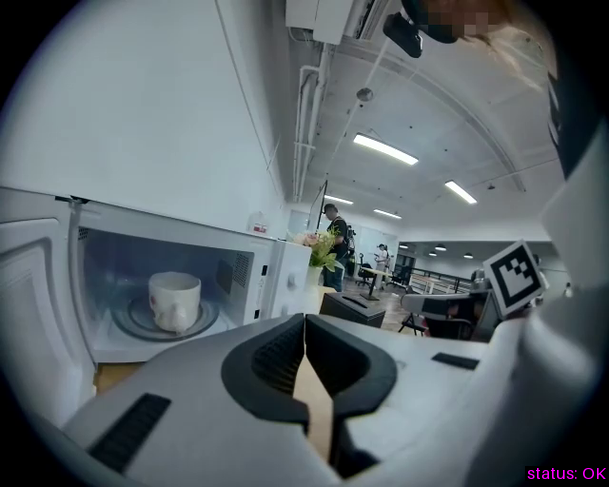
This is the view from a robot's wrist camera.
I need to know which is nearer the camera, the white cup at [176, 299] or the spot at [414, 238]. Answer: the white cup at [176, 299]
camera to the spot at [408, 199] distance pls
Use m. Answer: 4.78m
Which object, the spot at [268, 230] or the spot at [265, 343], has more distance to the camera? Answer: the spot at [268, 230]
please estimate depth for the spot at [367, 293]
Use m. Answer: 4.08m
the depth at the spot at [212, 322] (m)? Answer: 0.26m
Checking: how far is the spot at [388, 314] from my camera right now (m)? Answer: 2.68m
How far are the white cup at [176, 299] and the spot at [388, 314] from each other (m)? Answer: 3.55m
